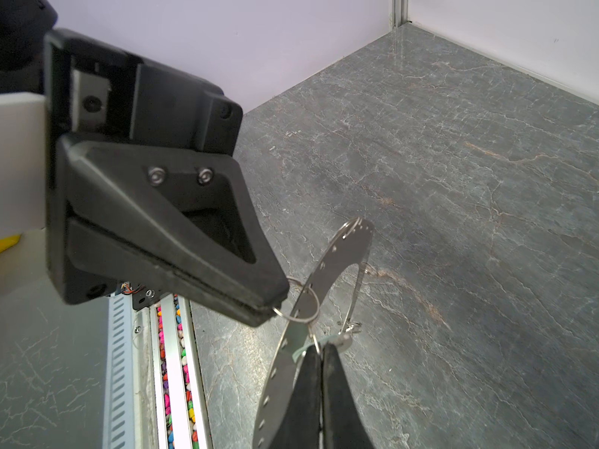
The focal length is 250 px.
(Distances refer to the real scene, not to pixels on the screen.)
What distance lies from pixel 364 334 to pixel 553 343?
19.5cm

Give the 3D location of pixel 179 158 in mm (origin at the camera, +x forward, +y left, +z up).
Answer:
(113, 51, 27)

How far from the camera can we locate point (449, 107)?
1.459 feet

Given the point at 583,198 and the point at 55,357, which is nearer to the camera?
the point at 583,198

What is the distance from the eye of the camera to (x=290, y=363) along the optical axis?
110mm

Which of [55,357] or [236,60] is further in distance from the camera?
[236,60]

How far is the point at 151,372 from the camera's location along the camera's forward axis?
1.231 ft

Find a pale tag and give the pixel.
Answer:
[298, 345]

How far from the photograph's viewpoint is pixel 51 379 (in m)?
0.421

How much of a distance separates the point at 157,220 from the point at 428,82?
0.586m

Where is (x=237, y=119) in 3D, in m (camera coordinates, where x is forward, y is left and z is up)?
(0.133, 0.031, 0.052)

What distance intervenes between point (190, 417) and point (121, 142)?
0.351m

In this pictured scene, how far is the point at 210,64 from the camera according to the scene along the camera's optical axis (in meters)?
0.586

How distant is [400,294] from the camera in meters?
0.317

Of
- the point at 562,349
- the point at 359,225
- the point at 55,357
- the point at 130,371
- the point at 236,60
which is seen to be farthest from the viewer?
the point at 236,60

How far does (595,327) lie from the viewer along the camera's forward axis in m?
0.240

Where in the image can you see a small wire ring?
[302, 306]

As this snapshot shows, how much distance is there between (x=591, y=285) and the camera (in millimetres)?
256

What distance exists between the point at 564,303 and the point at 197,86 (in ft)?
1.290
